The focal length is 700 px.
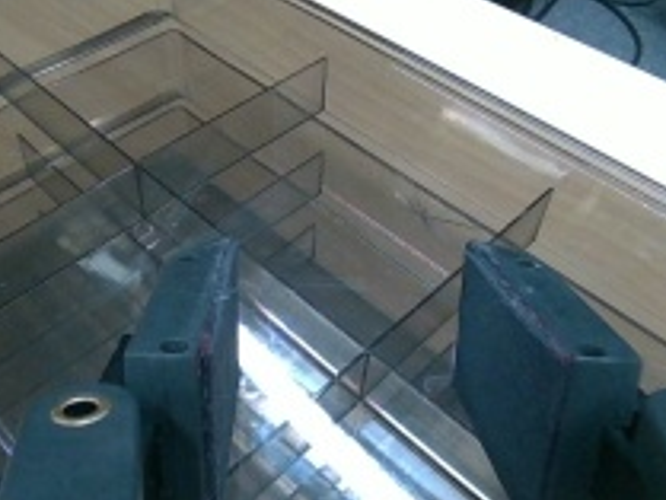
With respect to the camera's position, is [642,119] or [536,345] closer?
[536,345]

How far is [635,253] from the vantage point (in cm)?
15.6

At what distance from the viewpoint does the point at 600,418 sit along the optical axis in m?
0.074

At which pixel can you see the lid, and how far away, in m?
(17, 135), 0.220 m

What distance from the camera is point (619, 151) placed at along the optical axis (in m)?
0.315

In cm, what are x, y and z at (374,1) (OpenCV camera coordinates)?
(2.2, -13.5, 38.3)

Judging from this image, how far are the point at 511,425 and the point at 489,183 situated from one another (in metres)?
0.100

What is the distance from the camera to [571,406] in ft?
0.242

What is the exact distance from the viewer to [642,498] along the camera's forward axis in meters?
0.067

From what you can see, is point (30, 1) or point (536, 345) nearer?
point (536, 345)

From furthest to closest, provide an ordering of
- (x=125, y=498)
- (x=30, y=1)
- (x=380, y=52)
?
(x=30, y=1)
(x=380, y=52)
(x=125, y=498)

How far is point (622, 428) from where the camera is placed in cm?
7.4

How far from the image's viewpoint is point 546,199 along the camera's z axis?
0.164 m

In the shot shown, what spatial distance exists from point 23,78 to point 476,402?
6.01 inches

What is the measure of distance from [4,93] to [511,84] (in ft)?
0.760

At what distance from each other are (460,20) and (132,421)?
34.9 cm

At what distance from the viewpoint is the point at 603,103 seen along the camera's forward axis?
337 mm

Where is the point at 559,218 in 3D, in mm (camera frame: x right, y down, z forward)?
(53, -7, 167)
